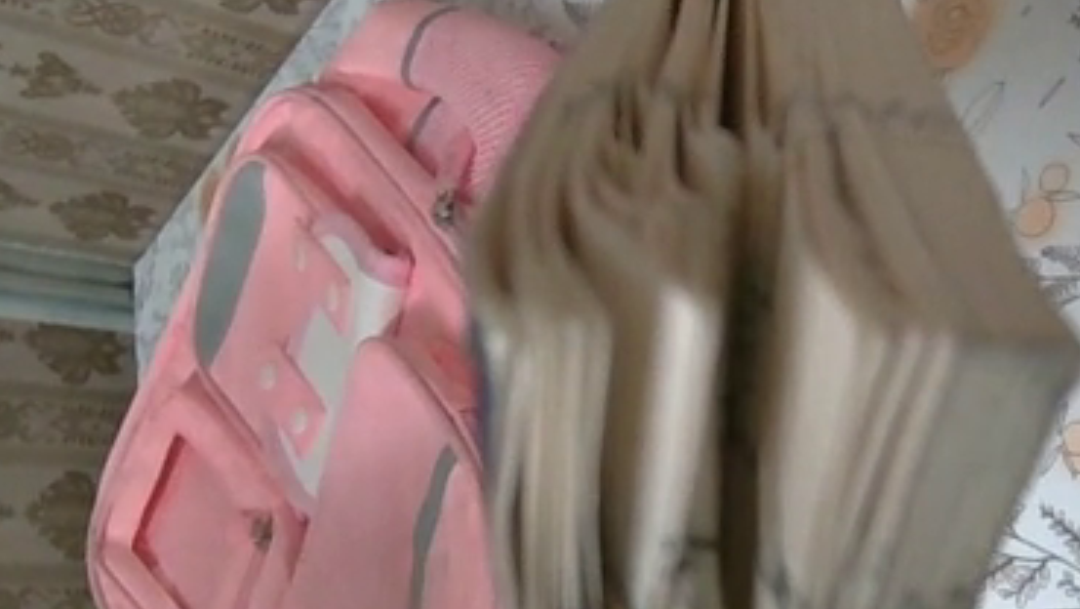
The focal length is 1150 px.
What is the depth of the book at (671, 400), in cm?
5.3
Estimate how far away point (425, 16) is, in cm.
44.3
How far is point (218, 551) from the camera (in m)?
0.519
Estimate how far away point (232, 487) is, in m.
0.515
